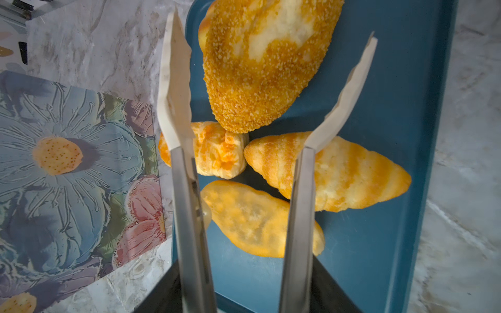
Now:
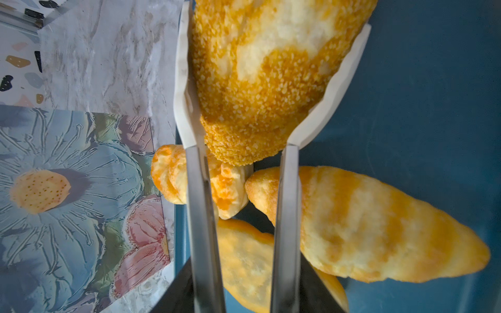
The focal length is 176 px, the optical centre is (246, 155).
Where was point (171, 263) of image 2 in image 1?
[168, 241]
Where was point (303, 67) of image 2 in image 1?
[293, 53]
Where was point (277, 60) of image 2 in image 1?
[276, 46]
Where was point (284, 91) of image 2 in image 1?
[280, 69]
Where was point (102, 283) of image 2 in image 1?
[106, 250]
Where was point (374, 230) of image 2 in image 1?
[339, 165]
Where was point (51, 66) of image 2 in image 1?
[40, 57]
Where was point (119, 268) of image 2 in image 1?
[121, 238]
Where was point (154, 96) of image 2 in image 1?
[157, 86]
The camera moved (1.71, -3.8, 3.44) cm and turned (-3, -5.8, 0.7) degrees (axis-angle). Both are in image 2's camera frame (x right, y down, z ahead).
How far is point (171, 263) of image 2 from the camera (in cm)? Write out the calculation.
Same point in image 1: (168, 241)
Lens distortion: small, but non-square pixels can throw off triangulation
Estimated depth ≈ 26.4 cm
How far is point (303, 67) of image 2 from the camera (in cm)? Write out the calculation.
Same point in image 1: (293, 53)
Lens distortion: small, but non-square pixels can throw off triangulation
Estimated depth ≈ 8.8 cm
